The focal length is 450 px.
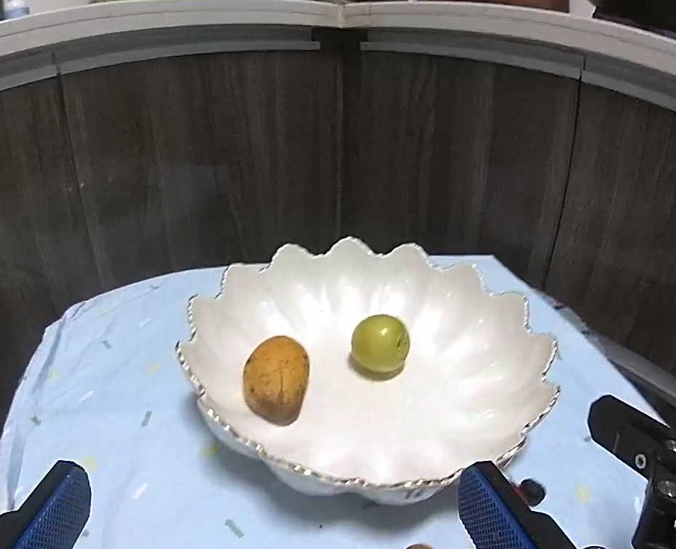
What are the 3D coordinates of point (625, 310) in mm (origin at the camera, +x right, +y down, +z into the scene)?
(374, 32, 492)

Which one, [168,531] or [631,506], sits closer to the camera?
[168,531]

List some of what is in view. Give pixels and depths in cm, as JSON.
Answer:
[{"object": "brown kiwi", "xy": [277, 380], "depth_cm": 31.2}, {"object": "white scalloped bowl", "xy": [482, 425], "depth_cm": 31.1}, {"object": "green plum", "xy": [378, 345], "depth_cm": 34.8}, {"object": "blue cloth", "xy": [133, 496], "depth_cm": 24.5}]

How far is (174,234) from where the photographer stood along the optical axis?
1.884 ft

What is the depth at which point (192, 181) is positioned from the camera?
0.567 metres

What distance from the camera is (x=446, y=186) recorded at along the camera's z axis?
63.7 centimetres

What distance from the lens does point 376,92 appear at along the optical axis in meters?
0.662

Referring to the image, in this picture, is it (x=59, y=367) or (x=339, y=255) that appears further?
(x=339, y=255)

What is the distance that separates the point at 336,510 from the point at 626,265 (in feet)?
1.491

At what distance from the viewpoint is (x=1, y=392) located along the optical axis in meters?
0.438

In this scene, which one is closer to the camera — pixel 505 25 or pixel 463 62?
pixel 505 25

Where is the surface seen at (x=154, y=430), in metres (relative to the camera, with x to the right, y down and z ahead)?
(-0.136, 0.116, 0.300)

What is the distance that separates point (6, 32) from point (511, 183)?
617mm

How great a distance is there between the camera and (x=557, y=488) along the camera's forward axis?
0.271m

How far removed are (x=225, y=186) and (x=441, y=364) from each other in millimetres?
393

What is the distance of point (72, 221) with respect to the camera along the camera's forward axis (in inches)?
18.06

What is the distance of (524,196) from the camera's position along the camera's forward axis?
0.555 m

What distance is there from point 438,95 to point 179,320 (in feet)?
1.503
